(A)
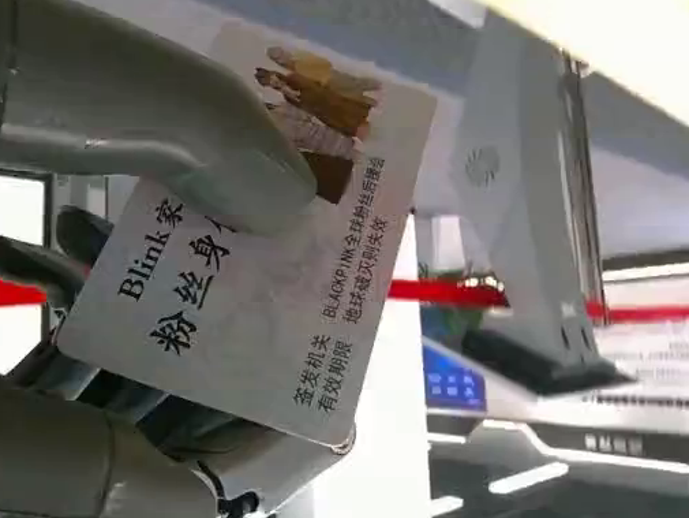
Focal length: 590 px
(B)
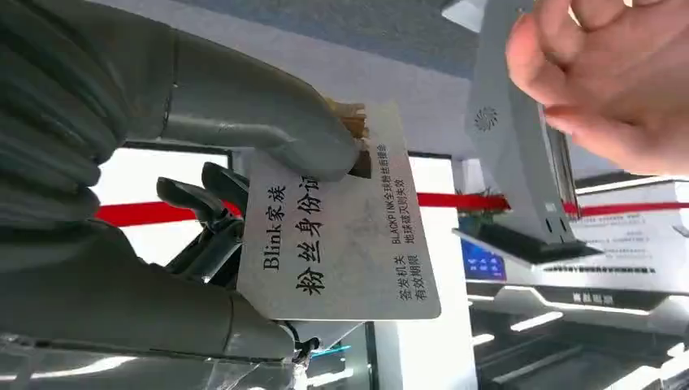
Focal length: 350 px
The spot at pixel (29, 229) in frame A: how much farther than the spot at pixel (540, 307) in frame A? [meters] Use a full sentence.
Compared with the spot at pixel (540, 307) in frame A, the spot at pixel (29, 229) in frame A is farther from the lens by 1.56m.
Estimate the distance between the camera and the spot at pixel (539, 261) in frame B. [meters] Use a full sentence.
Looking through the camera, the spot at pixel (539, 261) in frame B is about 1.02m away.
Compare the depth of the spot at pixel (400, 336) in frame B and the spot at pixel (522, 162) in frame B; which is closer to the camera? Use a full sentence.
Comparing the spot at pixel (400, 336) in frame B with the spot at pixel (522, 162) in frame B, the nearer to the camera is the spot at pixel (522, 162) in frame B.
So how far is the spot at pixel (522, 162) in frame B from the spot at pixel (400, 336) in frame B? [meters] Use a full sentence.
The distance from the spot at pixel (522, 162) in frame B to the spot at pixel (400, 336) in frame B is 2.58m.
